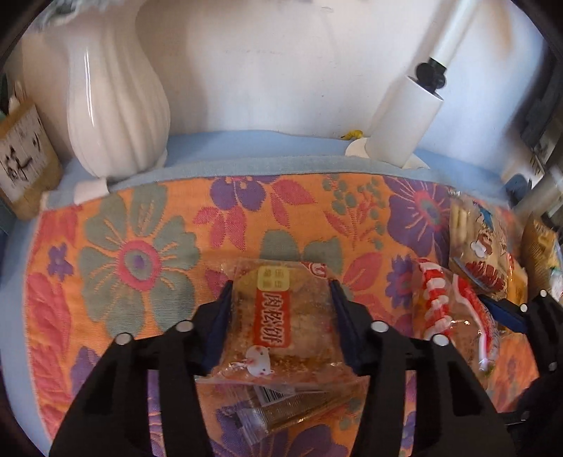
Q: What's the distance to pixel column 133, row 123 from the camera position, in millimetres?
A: 110 millimetres
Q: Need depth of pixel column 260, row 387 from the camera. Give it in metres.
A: 0.087 metres
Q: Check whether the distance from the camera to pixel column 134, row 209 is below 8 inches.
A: Yes
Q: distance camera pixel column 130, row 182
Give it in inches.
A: 5.2 inches
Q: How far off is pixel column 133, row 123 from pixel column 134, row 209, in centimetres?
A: 6.1 centimetres
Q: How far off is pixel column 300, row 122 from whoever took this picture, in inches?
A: 9.0 inches
